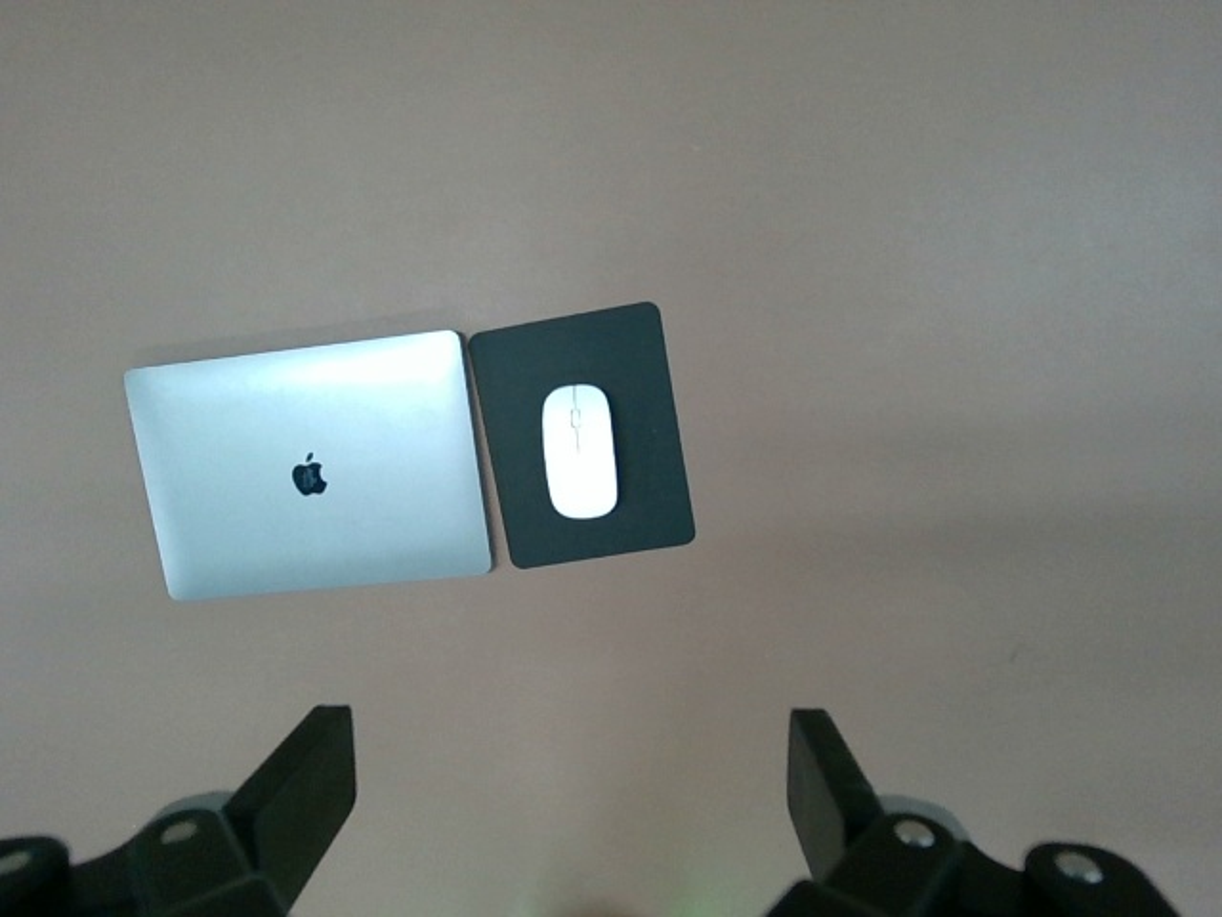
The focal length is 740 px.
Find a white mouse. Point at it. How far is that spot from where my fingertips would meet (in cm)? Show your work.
Where the fingertips would meet: pixel (570, 746), depth ≈ 16.4 cm
White mouse: pixel (579, 440), depth ≈ 60.9 cm
Forward = object depth - fingertip depth = 60.9 - 16.4 = 44.5 cm
Right of the fingertips ≈ -2.1 cm
Down from the fingertips ≈ -8.4 cm
Straight-line distance = √(forward² + right² + down²) = √(44.5² + (-2.1)² + (-8.4)²) = 45.3 cm
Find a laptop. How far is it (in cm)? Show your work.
Position in the image: (312, 467)
Opposite edges: (147, 491), (475, 450)
Size in the image = √((475 - 147)² + (491 - 450)²) = 331 px
True size ≈ 30.3 cm
Distance from the camera = focal length × true size / size in the image = 740 × 30.3 / 331 = 67.7 cm
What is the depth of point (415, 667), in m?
0.674
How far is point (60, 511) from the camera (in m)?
0.671
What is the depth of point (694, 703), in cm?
66.4
